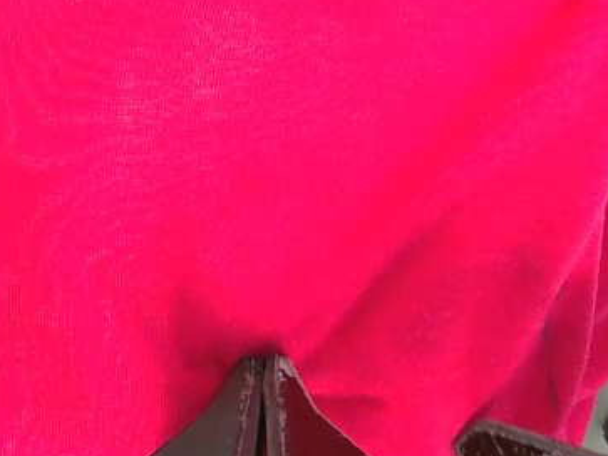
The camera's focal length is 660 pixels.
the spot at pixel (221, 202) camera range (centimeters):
12.4
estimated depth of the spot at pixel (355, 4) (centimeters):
12.7
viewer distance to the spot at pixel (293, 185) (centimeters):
12.8
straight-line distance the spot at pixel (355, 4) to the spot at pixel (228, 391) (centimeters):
7.5
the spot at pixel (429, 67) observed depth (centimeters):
13.5
